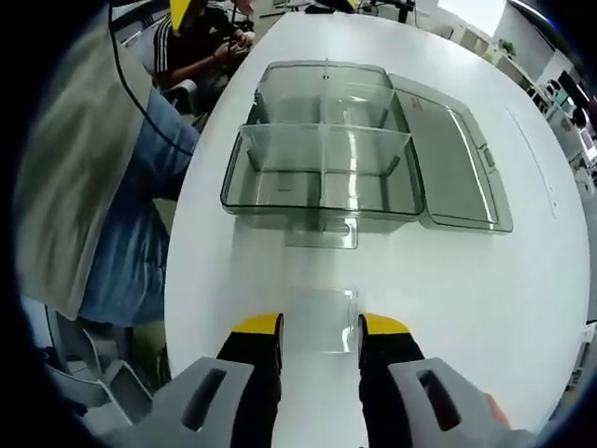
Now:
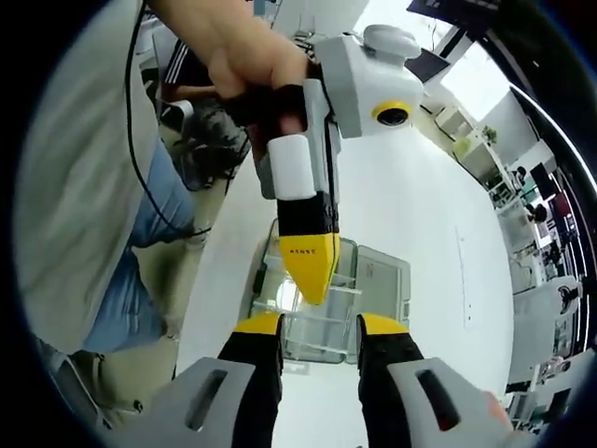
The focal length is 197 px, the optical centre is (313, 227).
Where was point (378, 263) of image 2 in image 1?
[425, 100]
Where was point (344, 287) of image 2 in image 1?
[388, 117]
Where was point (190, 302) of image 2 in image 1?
[182, 193]
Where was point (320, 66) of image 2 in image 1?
out of view
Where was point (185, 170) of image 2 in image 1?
hidden
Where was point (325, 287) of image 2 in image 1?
moved
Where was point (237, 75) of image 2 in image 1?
moved
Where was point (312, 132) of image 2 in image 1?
out of view
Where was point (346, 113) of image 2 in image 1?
out of view
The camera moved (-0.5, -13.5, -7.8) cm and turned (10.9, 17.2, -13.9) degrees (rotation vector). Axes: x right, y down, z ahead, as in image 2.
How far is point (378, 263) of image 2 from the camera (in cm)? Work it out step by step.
Same point in image 1: (425, 100)
Lens distortion: too large to triangulate
Depth ≈ 29.2 cm
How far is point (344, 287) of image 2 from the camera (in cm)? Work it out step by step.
Same point in image 1: (388, 117)
Lens distortion: too large to triangulate
Depth ≈ 25.6 cm
